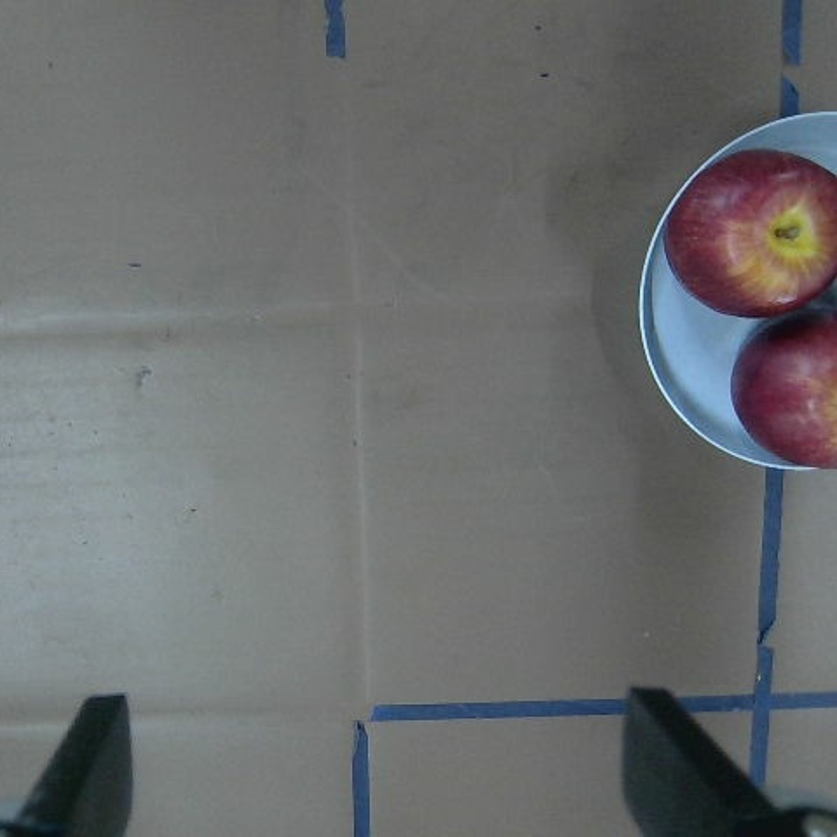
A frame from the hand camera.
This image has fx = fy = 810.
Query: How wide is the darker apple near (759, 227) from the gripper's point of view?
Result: ~0.077m
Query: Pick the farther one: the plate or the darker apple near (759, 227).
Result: The plate
